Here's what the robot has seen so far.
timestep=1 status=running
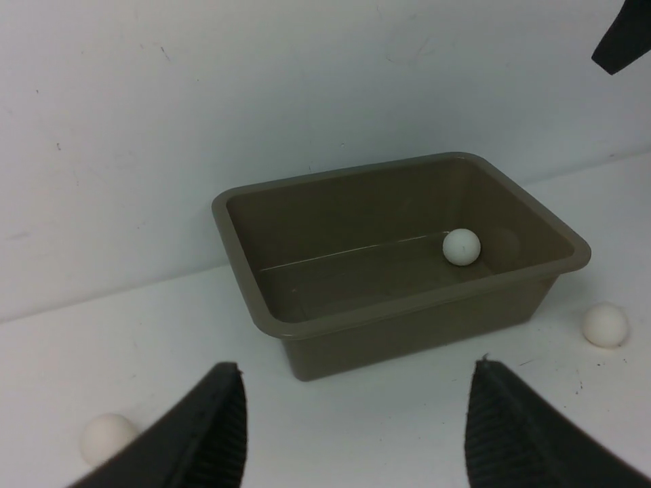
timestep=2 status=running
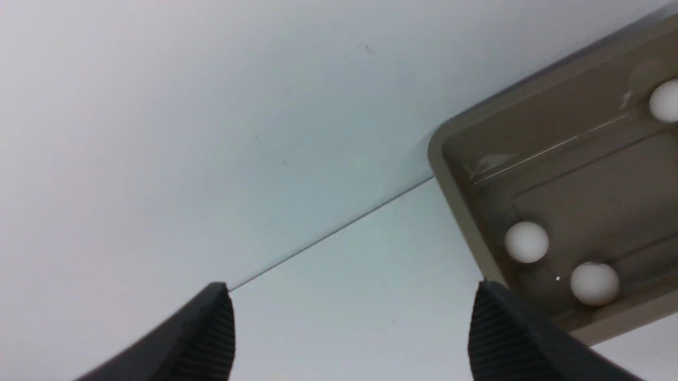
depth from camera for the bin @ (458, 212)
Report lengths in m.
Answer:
0.440m
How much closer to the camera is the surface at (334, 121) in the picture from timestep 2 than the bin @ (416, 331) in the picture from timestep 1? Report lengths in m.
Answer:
0.113m
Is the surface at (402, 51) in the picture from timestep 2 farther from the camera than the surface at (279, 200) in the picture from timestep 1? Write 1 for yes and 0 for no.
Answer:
0
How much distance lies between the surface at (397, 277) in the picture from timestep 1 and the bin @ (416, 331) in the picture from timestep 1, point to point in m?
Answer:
0.134m
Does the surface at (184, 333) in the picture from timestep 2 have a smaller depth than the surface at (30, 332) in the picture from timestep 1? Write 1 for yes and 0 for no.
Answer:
1
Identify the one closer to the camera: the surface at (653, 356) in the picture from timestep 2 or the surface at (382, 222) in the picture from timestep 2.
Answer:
the surface at (653, 356) in the picture from timestep 2
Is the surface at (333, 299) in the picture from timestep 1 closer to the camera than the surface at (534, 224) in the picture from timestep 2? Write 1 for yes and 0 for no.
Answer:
0
